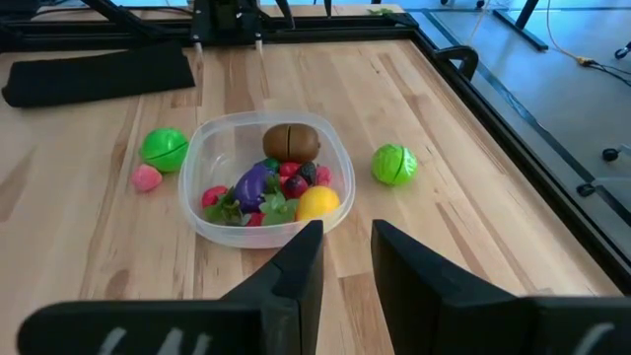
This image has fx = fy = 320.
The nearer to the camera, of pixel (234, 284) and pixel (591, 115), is pixel (234, 284).
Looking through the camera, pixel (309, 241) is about 3.4in away.
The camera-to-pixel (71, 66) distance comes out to 18.8in.
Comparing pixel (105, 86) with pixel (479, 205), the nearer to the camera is pixel (479, 205).
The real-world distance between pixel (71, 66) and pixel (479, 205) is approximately 24.0in.
